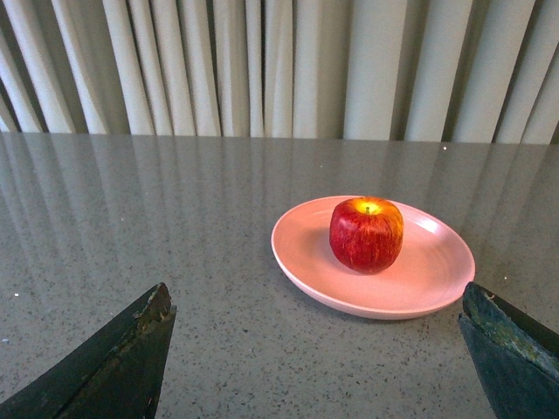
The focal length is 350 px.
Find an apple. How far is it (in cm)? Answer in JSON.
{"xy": [366, 233], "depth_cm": 30.2}
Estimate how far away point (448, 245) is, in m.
0.36
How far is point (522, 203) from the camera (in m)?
0.49
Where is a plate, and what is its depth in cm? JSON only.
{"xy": [433, 278], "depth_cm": 33.2}
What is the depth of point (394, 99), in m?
0.69
